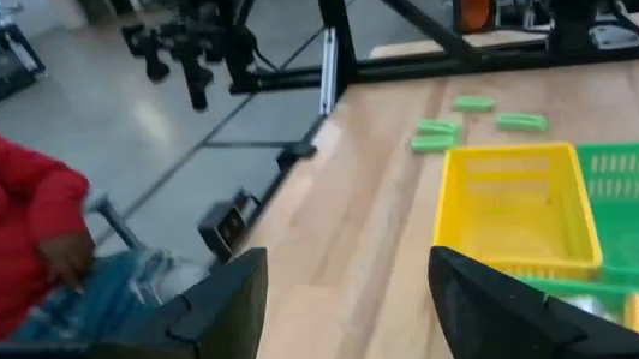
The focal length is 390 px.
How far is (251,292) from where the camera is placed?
0.084 m

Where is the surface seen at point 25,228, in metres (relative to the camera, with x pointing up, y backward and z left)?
(-0.095, -0.725, 0.567)

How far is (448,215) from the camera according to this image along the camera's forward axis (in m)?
0.363

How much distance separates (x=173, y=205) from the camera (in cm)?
203.2

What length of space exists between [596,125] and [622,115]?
34 millimetres

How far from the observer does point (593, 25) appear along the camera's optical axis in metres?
0.586

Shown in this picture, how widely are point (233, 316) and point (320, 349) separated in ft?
0.924

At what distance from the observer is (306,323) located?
35.2 centimetres

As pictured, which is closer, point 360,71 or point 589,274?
point 589,274

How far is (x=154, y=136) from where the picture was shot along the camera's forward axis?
9.409ft

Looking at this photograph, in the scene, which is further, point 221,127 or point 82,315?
point 221,127

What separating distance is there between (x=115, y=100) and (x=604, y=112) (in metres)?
4.069

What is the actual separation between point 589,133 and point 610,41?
0.215 m

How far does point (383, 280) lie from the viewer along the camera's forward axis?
0.371 meters

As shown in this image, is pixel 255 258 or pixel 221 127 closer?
pixel 255 258

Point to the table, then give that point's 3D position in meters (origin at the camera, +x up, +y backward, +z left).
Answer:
(327, 241), at (-0.069, -0.431, -0.008)

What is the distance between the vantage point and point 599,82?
0.550 metres

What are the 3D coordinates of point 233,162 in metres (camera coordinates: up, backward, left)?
(0.095, -2.246, 0.497)
